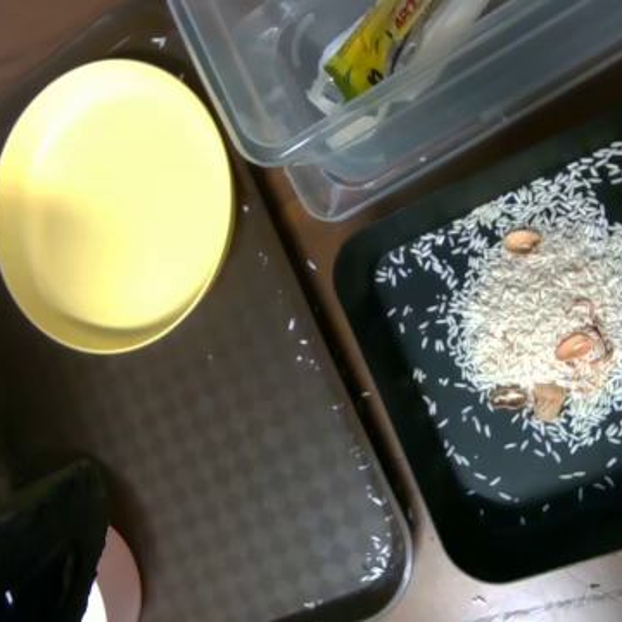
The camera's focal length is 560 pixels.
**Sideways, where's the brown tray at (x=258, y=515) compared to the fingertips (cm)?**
To be in line with the brown tray, the fingertips should slide 7.2cm to the left.

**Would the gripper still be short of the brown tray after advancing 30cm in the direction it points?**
nope

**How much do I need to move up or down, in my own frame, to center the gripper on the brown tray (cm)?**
The up/down move of the end effector in its own frame that lines it up with the brown tray is 18.7cm down.

